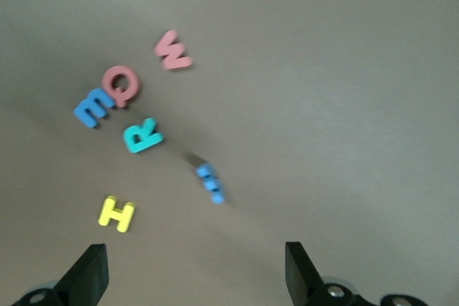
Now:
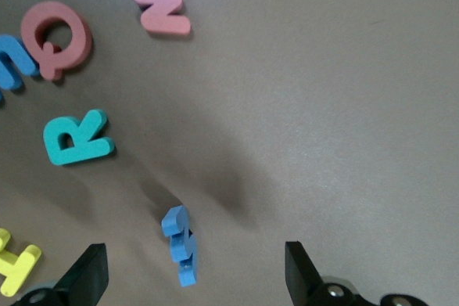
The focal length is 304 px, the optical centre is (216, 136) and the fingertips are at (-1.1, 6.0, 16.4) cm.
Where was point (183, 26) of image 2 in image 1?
[186, 62]
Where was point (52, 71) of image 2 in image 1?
[122, 102]
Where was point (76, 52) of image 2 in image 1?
[133, 89]
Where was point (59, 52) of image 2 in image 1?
[124, 91]
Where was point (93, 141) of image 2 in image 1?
[151, 135]
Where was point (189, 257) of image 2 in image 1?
[217, 188]
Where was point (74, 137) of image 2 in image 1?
[141, 135]
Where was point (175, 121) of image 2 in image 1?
[193, 115]
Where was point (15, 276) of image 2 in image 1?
[124, 220]
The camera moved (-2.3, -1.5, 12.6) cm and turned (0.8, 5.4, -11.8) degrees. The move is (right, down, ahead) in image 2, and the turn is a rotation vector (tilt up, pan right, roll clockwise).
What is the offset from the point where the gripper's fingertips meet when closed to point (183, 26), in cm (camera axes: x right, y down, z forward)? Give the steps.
Same point in image 1: (186, 62)
Lens distortion: small
Corrected for the turn = (186, 62) rotated by (-0.8, -5.4, 11.8) degrees = (173, 58)
Parallax in y = 58 - 26 = 32 px
Pixels from centre = 58 - 136 = -78 px
Depth = (focal length × move down - pixels from centre × move ahead) / parallax = (304 × (-1.5) - (-78) × 12.6) / 32 = (-456 - (-982.8)) / 32 = 526.8 / 32 = 16.5 cm
Right of the camera = (x - centre x) × depth / focal length = (183 - 216) × 16.5 / 304 = -1.8 cm
Down from the camera = (y - centre y) × depth / focal length = (26 - 136) × 16.5 / 304 = -6.0 cm
From the fingertips = (right, down, depth) - fingertips = (-1.8, -6.0, 16.5) - (-1.1, 6.0, 16.4) = (-0.7, -12.0, 0.1) cm
Is that point where the fingertips would close? no
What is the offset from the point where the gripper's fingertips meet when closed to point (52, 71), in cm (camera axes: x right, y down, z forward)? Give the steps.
Same point in image 1: (122, 102)
Lens distortion: small
Corrected for the turn = (122, 102) rotated by (-0.8, -5.4, 11.8) degrees = (99, 83)
Parallax in x = 99 - 52 = 47 px
Pixels from centre = 99 - 216 = -117 px
Depth = (focal length × move right - pixels from centre × move ahead) / parallax = (304 × (-2.3) - (-117) × 12.6) / 47 = (-699.2 - (-1474.2)) / 47 = 775 / 47 = 16.5 cm
Right of the camera = (x - centre x) × depth / focal length = (52 - 216) × 16.5 / 304 = -8.9 cm
Down from the camera = (y - centre y) × depth / focal length = (71 - 136) × 16.5 / 304 = -3.5 cm
From the fingertips = (right, down, depth) - fingertips = (-8.9, -3.5, 16.5) - (-1.1, 6.0, 16.4) = (-7.8, -9.5, 0.1) cm
Is that point where the fingertips would close? no
